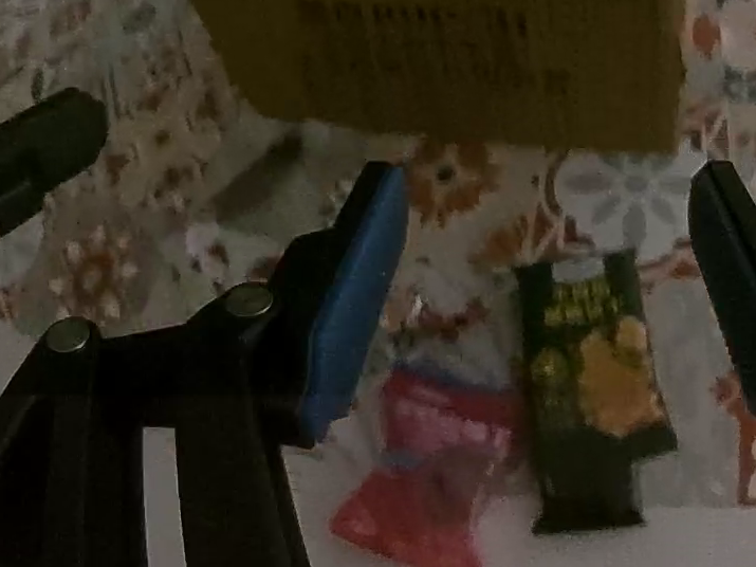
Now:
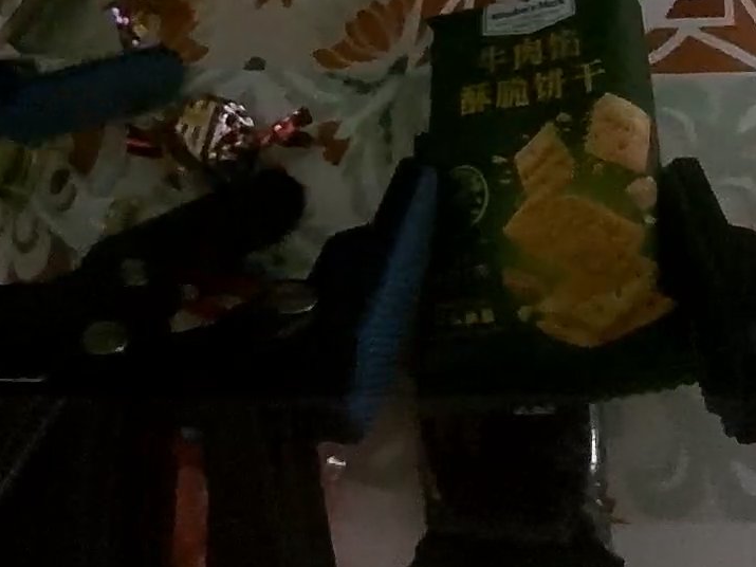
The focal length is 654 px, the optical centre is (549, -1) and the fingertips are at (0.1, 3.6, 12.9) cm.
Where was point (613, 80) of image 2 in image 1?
[628, 307]
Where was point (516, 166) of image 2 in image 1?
[580, 349]
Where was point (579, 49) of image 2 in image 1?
[609, 291]
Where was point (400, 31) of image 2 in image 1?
[520, 247]
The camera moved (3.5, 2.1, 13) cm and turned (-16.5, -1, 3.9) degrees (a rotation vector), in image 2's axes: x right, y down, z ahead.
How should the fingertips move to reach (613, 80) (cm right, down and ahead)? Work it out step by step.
Match in image 1: (628, 307)
Lens distortion: too large to triangulate
Depth by eye ≈ 11.9 cm
Right of the camera = (x - centre x) · depth / focal length = (613 - 549) · 11.9 / 654 = 1.2 cm
Down from the camera = (y - centre y) · depth / focal length = (80 - (-1)) · 11.9 / 654 = 1.5 cm
From the fingertips = (right, down, depth) - fingertips = (1.2, 1.5, 11.9) - (0.1, 3.6, 12.9) = (1.1, -2.1, -1.0) cm
If I closed now, would that point be between the fingertips? no
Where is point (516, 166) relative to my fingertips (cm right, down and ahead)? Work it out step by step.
Match in image 1: (580, 349)
Lens distortion: too large to triangulate
Depth by eye ≈ 11.4 cm
Right of the camera = (x - centre x) · depth / focal length = (516 - 549) · 11.4 / 654 = -0.6 cm
Down from the camera = (y - centre y) · depth / focal length = (166 - (-1)) · 11.4 / 654 = 2.9 cm
From the fingertips = (right, down, depth) - fingertips = (-0.6, 2.9, 11.4) - (0.1, 3.6, 12.9) = (-0.7, -0.7, -1.5) cm
If I closed now, would that point be between the fingertips? maybe
